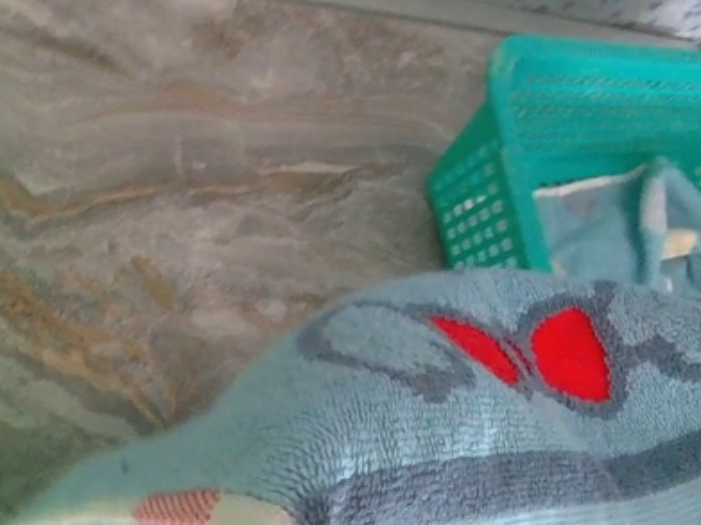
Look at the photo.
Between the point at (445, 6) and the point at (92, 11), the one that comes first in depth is the point at (92, 11).
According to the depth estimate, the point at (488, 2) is 57.5 centimeters from the camera.
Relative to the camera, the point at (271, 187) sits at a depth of 40.8 centimeters.
